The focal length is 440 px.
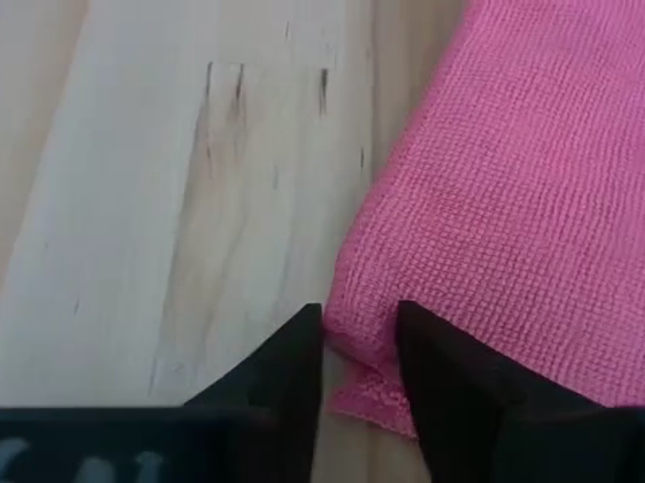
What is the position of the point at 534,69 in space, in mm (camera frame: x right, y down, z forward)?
(66, -54, 137)

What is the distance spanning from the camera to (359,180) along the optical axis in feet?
0.42

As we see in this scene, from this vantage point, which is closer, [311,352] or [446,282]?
[311,352]

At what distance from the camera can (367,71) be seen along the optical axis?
141mm

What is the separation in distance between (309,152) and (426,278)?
5.1cm

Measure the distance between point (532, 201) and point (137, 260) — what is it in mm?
110

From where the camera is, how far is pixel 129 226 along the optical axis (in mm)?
120

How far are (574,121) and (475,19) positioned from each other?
0.05m

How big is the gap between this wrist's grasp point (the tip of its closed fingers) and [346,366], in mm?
12

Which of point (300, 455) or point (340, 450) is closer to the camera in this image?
point (300, 455)

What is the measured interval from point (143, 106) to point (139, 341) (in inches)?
2.83

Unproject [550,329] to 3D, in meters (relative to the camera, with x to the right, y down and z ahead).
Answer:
(0.057, 0.022, 0.109)

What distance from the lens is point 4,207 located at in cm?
12.0

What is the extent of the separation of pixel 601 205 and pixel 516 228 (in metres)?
0.03

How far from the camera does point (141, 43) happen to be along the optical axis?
0.14m

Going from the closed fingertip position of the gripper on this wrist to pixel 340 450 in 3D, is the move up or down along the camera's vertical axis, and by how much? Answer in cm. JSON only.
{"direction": "down", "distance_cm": 3.0}

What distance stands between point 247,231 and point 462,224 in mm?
58

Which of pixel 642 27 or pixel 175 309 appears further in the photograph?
pixel 642 27

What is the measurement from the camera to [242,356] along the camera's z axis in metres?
0.11

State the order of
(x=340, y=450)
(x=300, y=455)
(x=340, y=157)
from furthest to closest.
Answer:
(x=340, y=157) > (x=340, y=450) > (x=300, y=455)

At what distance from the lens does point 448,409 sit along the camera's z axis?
7.3 centimetres

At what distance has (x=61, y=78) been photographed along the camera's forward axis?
13.6 centimetres

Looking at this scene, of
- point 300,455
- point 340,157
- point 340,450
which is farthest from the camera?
point 340,157

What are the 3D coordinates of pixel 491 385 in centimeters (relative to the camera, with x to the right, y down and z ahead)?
(2.5, 2.1, 6.3)

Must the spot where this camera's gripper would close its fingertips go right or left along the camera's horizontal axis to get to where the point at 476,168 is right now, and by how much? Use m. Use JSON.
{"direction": "right", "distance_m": 0.035}

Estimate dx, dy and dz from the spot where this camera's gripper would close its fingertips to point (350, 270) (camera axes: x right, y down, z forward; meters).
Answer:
(-0.002, -0.013, 0.000)

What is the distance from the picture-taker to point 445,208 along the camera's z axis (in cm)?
11.8
